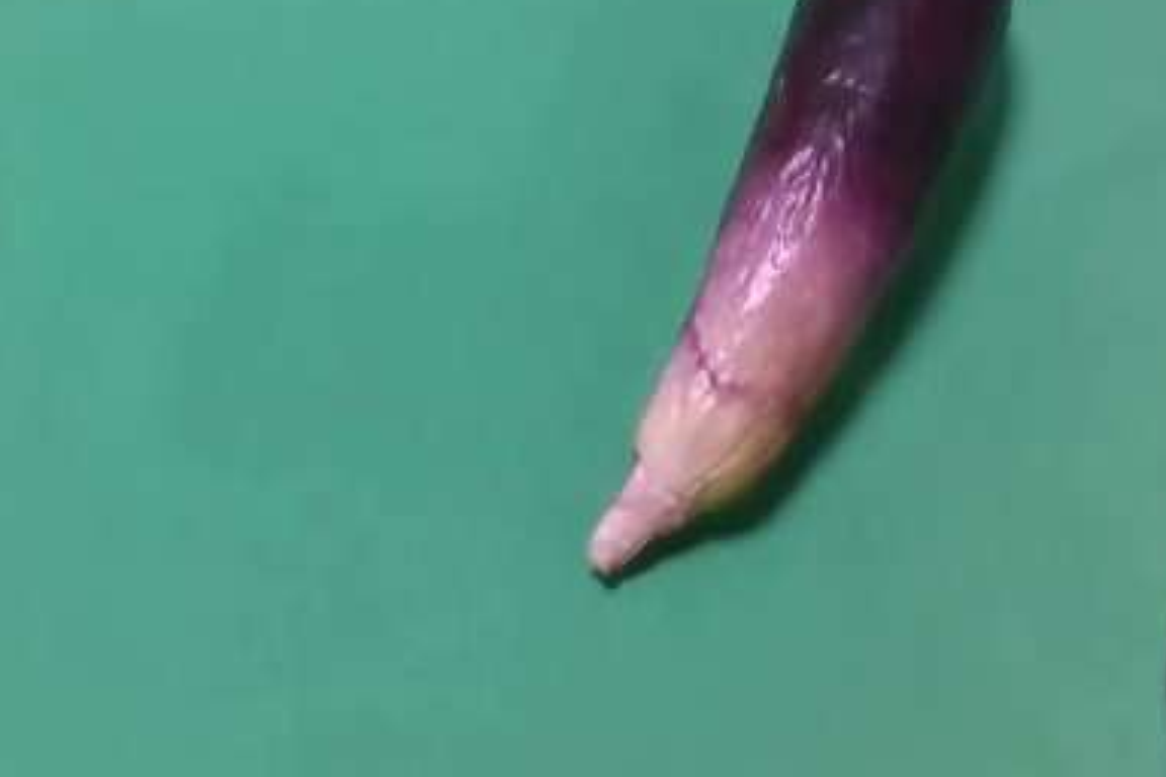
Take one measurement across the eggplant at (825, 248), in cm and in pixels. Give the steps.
True span ≈ 3.4 cm
Endpoints: (725, 206), (890, 276)
Apparent span = √((890 - 725)² + (276 - 206)²) = 179 px
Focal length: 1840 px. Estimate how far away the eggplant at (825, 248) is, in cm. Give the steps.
Depth = focal length · true span / apparent span = 1840 · 3.4 / 179 = 34.9 cm
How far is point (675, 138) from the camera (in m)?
0.401
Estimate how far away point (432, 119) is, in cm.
40.0
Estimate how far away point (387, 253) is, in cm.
38.3
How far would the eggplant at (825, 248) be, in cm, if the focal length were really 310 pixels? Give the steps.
Depth = focal length · true span / apparent span = 310 · 3.4 / 179 = 5.9 cm
